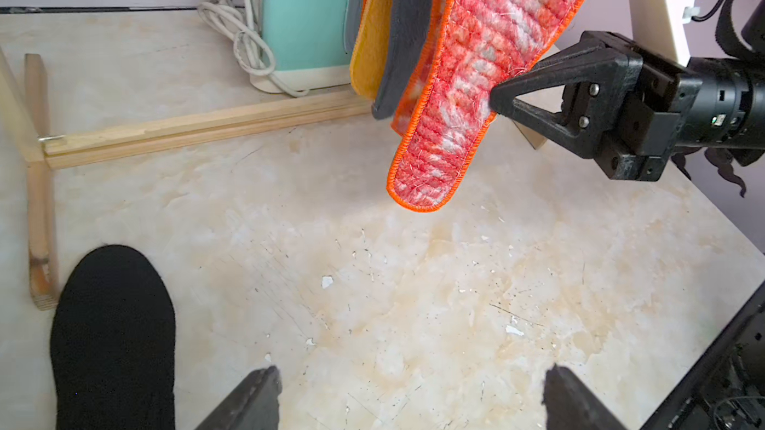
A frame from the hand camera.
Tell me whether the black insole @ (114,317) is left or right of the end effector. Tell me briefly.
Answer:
Left.
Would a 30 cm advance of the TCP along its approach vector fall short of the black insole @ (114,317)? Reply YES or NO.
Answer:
NO
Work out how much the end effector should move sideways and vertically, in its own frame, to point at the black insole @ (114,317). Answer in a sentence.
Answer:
It's 23.0 cm to the left and 13.2 cm down in the gripper's frame.
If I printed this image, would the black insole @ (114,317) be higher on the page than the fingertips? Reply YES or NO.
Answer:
YES.
